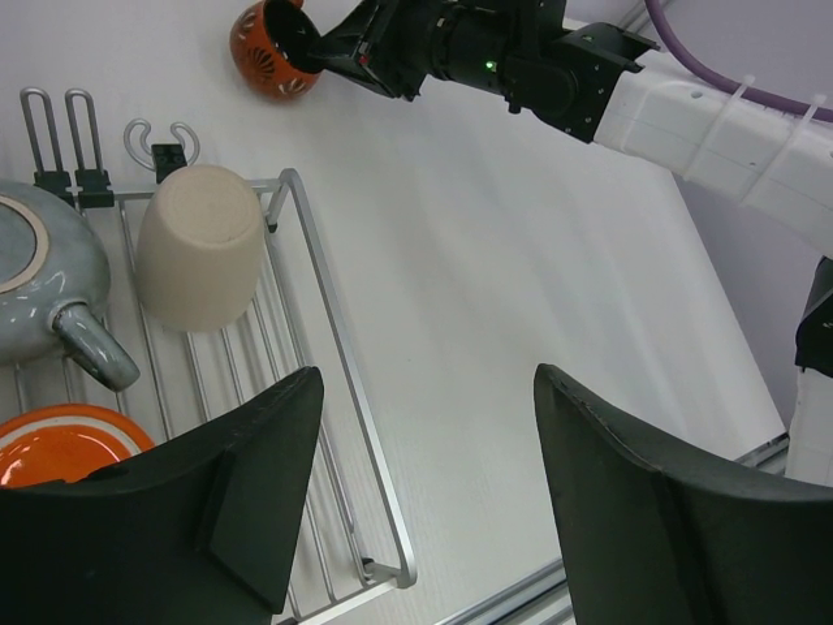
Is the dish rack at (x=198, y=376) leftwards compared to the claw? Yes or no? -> yes
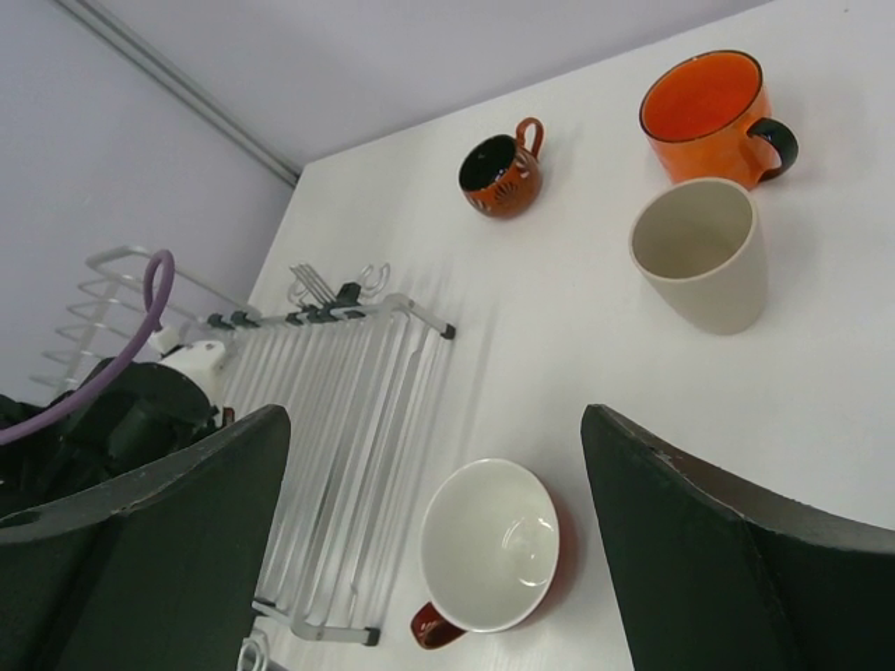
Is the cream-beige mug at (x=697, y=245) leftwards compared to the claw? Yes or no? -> no
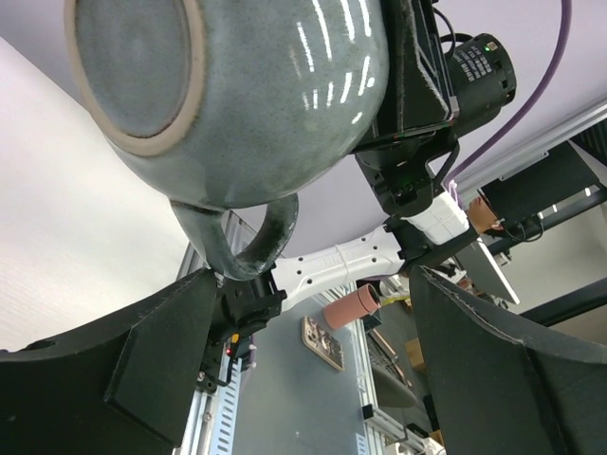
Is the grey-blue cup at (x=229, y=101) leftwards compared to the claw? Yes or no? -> yes
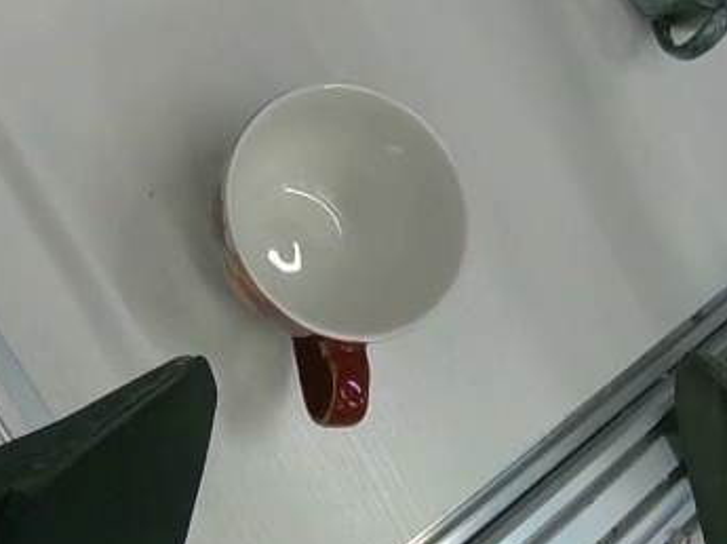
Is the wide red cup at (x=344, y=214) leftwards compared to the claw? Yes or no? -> yes
